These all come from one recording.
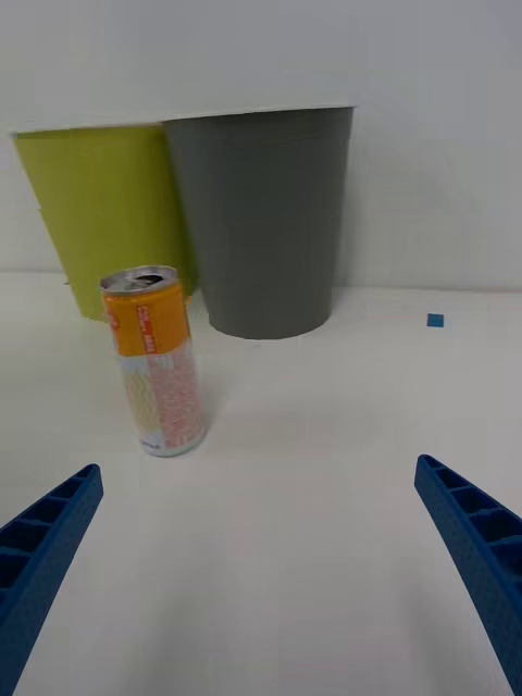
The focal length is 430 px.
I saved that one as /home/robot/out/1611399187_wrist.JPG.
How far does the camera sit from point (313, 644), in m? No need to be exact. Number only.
0.20
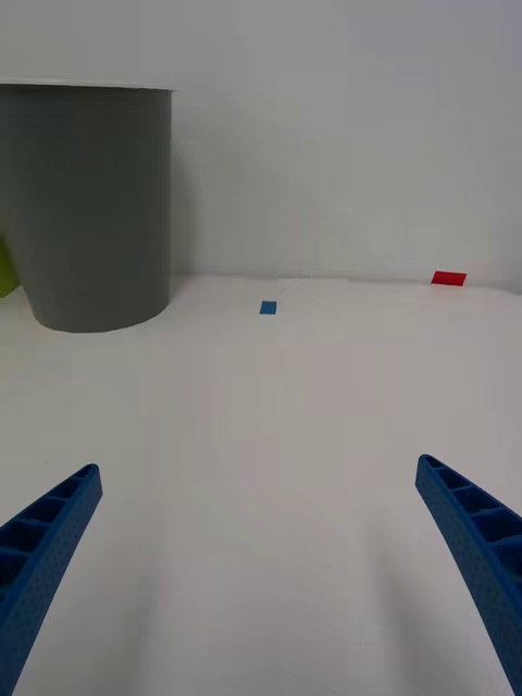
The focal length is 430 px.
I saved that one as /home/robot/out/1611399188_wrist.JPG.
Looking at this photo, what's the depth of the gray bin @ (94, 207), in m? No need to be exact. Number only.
0.38
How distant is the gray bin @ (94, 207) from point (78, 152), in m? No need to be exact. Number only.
0.05
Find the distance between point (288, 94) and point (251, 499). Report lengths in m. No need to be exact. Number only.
0.44
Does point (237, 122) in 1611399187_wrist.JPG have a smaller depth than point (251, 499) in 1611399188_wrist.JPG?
No
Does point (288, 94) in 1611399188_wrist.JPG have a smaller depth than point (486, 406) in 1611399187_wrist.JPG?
No
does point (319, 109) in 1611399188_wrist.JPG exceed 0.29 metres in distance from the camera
Yes
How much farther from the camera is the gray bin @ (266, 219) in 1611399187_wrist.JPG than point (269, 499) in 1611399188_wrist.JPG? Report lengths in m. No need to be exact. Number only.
0.15
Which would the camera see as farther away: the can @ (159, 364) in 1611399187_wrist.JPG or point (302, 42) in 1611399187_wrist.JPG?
point (302, 42) in 1611399187_wrist.JPG
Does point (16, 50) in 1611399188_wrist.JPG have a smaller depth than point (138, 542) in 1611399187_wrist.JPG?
No
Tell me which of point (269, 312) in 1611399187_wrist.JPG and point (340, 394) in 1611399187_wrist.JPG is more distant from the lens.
point (269, 312) in 1611399187_wrist.JPG
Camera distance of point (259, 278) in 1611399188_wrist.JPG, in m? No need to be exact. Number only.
0.59
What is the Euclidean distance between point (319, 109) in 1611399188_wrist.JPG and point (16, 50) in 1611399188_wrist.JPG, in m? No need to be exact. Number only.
0.35
